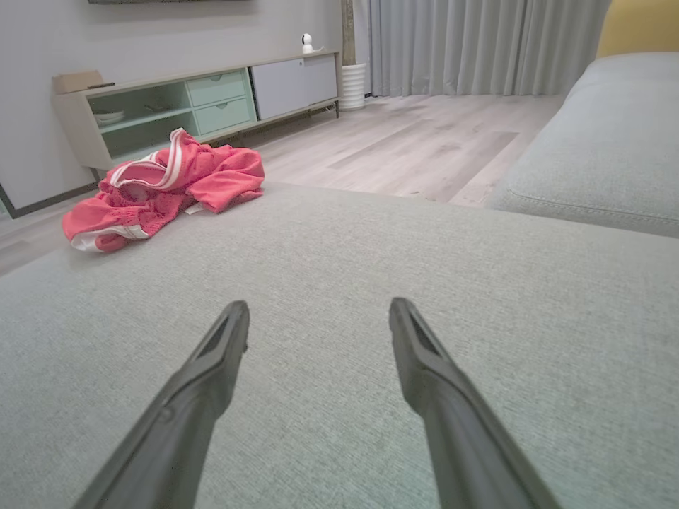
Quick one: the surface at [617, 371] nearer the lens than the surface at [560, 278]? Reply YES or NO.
YES
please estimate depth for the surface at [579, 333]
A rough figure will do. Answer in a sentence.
From the lens, the surface at [579, 333] is about 20 cm away.
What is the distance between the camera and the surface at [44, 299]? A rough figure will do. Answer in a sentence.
The range from the camera to the surface at [44, 299] is 31 cm.
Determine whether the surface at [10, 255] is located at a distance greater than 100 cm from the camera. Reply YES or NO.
YES
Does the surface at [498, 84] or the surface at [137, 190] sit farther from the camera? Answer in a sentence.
Depth comparison of the surface at [498, 84] and the surface at [137, 190]: the farther is the surface at [498, 84].
